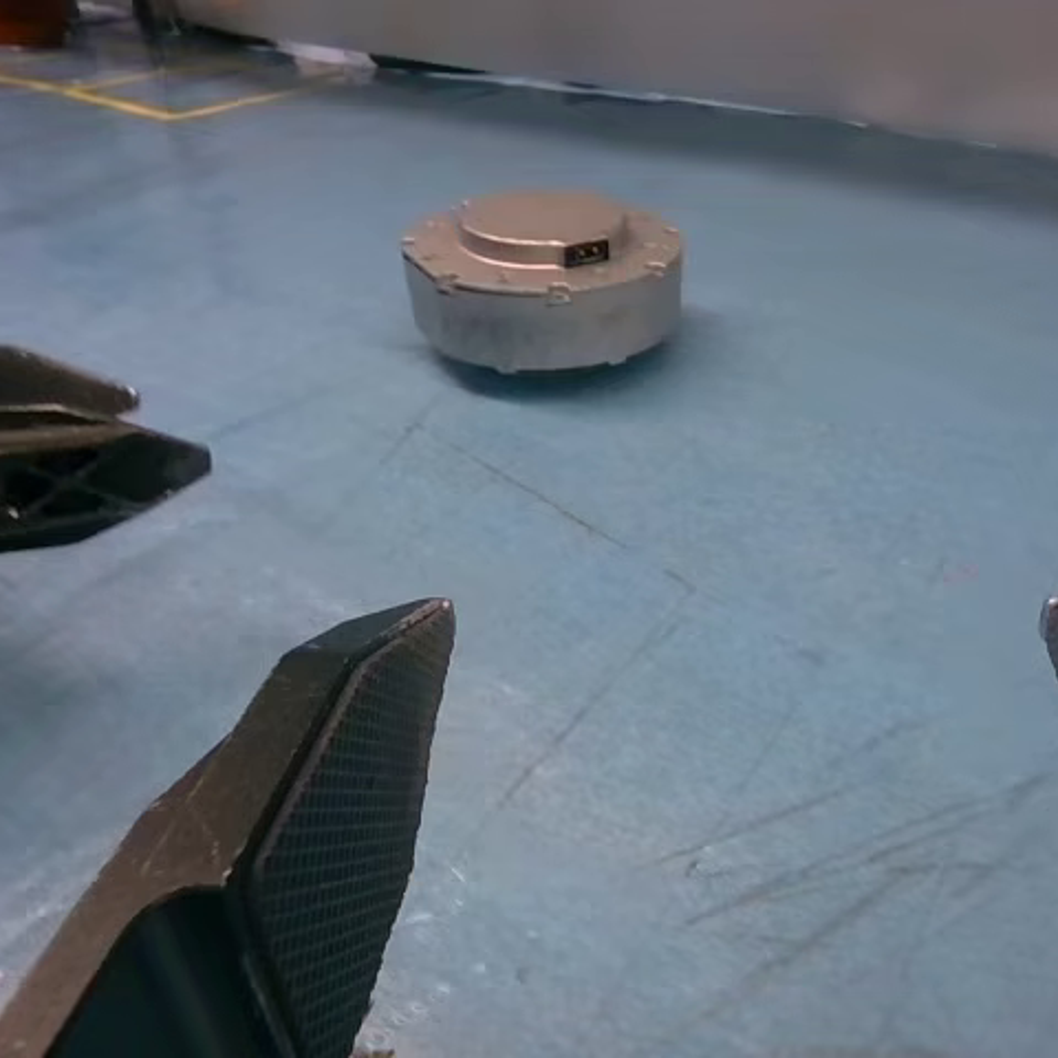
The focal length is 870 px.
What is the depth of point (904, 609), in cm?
22.2
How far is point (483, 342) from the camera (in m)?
0.301
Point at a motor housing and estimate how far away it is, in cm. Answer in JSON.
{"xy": [543, 318], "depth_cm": 29.2}
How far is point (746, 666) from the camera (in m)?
0.205
